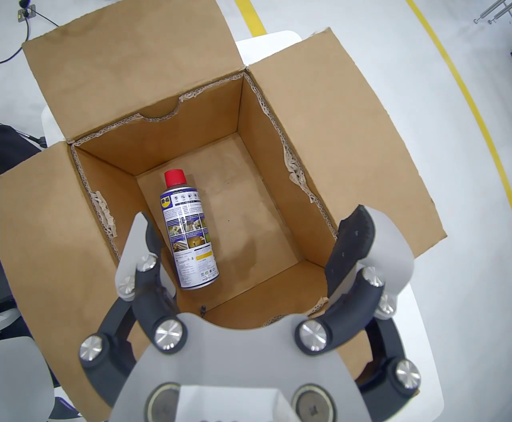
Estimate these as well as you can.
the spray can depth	30 centimeters
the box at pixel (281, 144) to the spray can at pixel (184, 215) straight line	18 centimeters
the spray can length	20 centimeters
